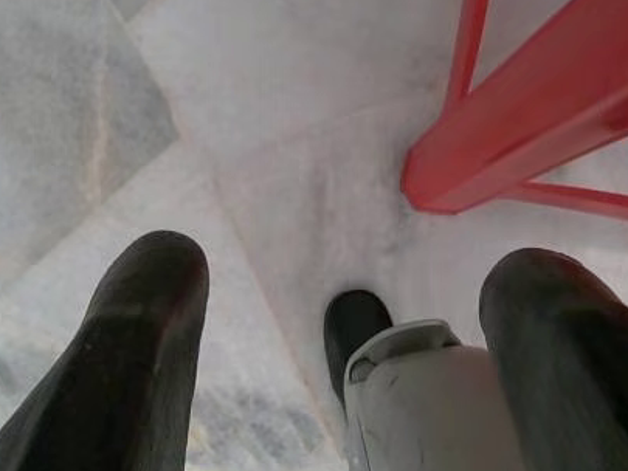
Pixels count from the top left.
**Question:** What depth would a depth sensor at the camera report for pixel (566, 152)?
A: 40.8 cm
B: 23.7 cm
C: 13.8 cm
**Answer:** A

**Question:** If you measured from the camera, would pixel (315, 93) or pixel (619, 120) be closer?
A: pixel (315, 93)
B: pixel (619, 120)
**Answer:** B

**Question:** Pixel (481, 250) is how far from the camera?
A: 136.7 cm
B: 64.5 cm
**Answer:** B

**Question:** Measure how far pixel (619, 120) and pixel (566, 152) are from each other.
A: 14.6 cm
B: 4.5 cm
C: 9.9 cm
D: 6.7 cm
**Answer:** D

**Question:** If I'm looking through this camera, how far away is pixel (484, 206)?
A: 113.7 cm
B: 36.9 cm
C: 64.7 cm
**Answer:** C

